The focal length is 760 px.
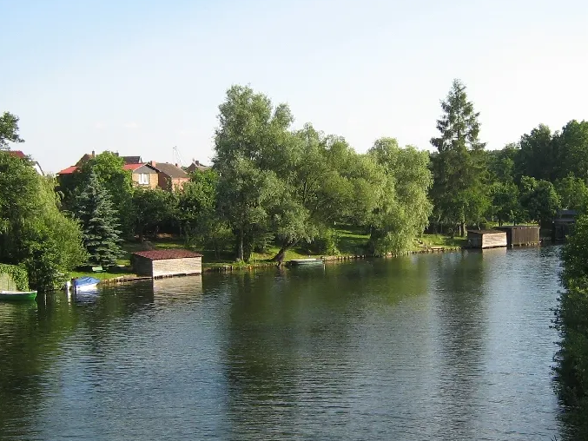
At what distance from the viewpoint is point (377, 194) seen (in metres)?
79.7

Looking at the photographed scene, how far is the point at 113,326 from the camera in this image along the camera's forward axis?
141 ft

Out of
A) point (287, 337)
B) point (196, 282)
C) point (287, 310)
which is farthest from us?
point (196, 282)

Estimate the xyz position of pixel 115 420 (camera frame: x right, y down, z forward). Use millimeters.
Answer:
(-5869, 6577, 25201)

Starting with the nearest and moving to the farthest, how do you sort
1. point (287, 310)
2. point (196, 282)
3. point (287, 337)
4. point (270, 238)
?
point (287, 337) → point (287, 310) → point (196, 282) → point (270, 238)

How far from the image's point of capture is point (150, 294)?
57.2m

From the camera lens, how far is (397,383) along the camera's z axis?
95.4ft

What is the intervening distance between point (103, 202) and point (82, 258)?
652cm

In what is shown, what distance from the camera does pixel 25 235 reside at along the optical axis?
193 ft

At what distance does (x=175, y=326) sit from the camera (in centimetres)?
4280

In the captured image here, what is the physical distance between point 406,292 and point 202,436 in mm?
33979

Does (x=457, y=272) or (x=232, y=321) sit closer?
(x=232, y=321)

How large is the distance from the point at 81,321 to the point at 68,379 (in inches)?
564

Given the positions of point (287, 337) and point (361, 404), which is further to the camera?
point (287, 337)

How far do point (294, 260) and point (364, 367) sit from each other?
157 ft

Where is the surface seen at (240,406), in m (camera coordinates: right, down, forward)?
(-1.86, 6.46, 26.45)

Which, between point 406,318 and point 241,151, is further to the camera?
point 241,151

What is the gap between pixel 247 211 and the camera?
73.8 meters

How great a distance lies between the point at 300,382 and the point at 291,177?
157 ft

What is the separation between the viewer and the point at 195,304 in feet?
169

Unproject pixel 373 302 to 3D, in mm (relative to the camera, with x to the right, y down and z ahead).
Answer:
(5304, 5506, 50929)

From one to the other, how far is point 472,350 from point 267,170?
138 ft

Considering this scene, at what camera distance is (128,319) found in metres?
45.3
